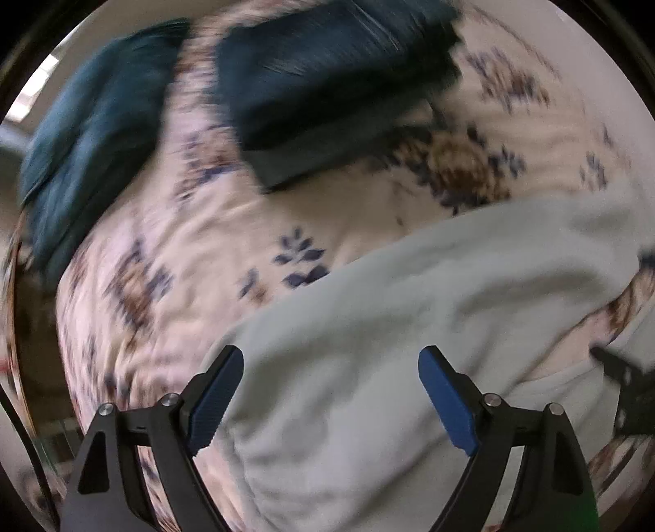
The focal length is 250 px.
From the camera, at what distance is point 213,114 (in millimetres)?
405

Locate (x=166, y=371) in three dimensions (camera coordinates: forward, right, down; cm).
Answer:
(31.6, -25.7, 14.9)

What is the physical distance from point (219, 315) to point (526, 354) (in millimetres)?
393

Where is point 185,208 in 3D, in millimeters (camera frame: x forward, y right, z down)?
(379, -252, -120)

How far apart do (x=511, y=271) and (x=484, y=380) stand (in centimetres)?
12.3

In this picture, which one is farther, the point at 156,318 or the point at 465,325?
the point at 156,318

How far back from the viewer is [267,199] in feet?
1.156

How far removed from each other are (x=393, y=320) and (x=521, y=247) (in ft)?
0.600

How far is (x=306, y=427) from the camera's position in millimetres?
248

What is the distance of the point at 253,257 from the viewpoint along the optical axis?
1.110 feet

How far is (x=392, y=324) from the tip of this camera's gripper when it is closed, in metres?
0.158

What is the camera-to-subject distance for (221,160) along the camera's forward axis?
1.243 ft

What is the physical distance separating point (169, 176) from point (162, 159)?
2.80 inches

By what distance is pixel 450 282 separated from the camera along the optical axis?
0.243 m

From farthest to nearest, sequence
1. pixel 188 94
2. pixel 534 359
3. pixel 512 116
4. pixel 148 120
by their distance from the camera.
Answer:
pixel 188 94
pixel 148 120
pixel 512 116
pixel 534 359

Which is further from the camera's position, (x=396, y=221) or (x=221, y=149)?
(x=221, y=149)

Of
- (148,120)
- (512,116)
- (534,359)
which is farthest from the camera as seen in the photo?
(148,120)

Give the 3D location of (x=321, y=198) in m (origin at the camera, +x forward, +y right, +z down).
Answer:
(0.337, -0.010, -0.109)

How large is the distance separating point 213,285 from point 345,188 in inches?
9.10

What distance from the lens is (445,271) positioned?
251 mm

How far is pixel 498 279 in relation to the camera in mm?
228

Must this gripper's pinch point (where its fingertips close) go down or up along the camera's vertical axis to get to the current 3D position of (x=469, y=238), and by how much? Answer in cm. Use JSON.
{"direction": "up", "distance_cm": 7.9}

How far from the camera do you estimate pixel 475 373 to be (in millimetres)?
223

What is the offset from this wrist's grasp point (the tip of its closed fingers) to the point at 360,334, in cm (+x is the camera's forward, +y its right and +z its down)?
(14.0, 3.4, 2.8)

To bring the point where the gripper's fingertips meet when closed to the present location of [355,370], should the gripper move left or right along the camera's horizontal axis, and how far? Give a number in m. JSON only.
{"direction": "right", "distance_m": 0.028}

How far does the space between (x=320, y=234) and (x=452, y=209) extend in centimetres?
18.0
